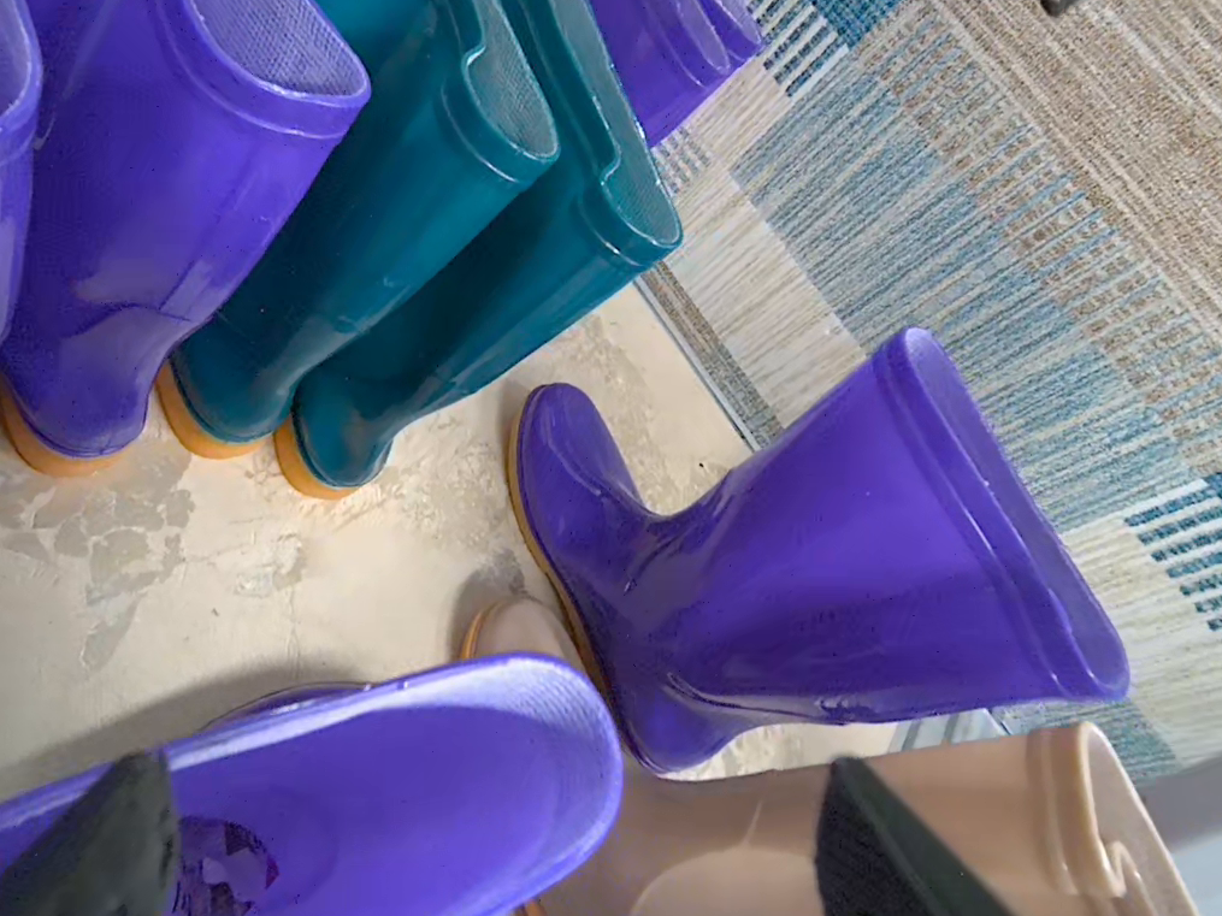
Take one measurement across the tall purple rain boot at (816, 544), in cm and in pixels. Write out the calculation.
Physical size ≈ 26.5 cm
Edge pixels: (556, 587), (1036, 508)
Apparent size = sqrt((1036 - 556)^2 + (587 - 508)^2) = 486 px
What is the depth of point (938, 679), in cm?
34.5
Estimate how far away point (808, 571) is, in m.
0.380
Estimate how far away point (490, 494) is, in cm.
54.5
